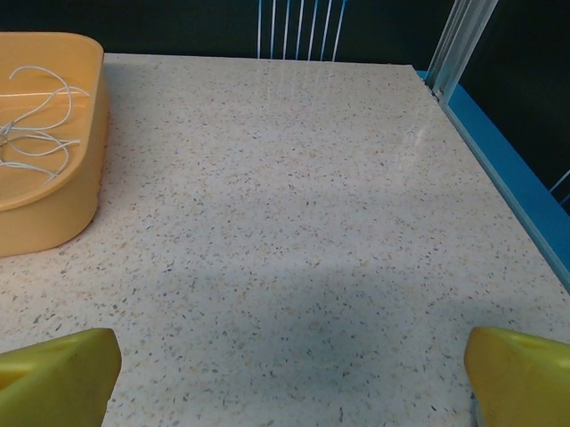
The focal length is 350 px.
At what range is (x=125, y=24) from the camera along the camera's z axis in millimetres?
449

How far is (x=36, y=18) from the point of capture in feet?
1.421

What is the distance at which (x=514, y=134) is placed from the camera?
1.358 feet

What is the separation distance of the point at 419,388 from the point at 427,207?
0.543 feet

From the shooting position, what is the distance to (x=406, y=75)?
49.9cm

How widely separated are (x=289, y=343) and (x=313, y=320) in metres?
0.024

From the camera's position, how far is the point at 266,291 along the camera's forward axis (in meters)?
0.254

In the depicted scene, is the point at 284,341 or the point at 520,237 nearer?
the point at 284,341

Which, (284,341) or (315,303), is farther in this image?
(315,303)

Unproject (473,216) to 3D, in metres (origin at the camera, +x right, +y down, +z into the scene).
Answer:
(0.174, 0.000, 0.323)

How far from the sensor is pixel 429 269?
0.917ft

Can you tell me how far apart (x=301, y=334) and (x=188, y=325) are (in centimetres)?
7.6

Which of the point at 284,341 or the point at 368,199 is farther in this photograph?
the point at 368,199

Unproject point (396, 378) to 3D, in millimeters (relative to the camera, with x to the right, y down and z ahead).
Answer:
(71, 103, 221)

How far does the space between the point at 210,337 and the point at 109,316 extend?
0.070m

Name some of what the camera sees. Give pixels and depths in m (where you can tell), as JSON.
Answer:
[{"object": "orange bin", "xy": [53, 213], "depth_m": 0.230}, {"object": "pale cable", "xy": [40, 133]}]

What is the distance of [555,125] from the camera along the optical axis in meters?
0.360

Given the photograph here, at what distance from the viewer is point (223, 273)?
260 mm
